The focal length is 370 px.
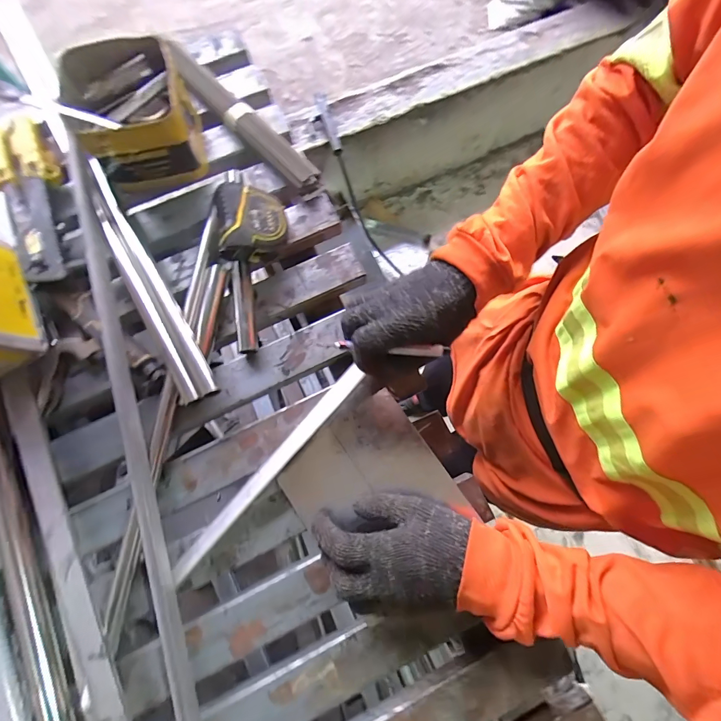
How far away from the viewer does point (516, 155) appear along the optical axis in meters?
1.566

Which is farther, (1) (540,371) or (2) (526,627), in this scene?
(1) (540,371)

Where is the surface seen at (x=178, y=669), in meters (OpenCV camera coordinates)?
(-0.171, 0.290, 0.348)

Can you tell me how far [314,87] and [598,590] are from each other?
1567mm

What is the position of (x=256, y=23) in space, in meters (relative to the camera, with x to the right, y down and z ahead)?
(-0.373, -1.206, 1.327)

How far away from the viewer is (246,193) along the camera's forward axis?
1.328ft

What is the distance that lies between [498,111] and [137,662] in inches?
65.09

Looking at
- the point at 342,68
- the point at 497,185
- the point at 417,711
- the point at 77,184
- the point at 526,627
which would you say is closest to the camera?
the point at 526,627

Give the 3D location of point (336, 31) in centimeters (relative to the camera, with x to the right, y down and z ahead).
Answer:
(-8.9, -120.6, 135.6)

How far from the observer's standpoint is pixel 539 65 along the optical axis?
1.218 meters

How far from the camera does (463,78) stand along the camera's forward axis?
115.6cm

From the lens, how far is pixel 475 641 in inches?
14.57

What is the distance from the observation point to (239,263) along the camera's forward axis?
0.429m

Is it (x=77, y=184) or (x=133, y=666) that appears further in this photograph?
(x=77, y=184)

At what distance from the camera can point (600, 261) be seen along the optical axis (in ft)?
0.880

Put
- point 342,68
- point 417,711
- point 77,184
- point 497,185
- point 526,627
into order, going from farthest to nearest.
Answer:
point 497,185 → point 342,68 → point 77,184 → point 417,711 → point 526,627

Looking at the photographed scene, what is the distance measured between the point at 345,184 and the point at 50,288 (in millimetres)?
1083

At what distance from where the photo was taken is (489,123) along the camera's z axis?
1.332 meters

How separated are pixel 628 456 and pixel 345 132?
1.151 meters

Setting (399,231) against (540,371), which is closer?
(540,371)

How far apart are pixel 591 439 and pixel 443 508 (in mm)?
140

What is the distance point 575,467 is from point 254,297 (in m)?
0.375

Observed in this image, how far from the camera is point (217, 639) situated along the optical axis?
357 millimetres
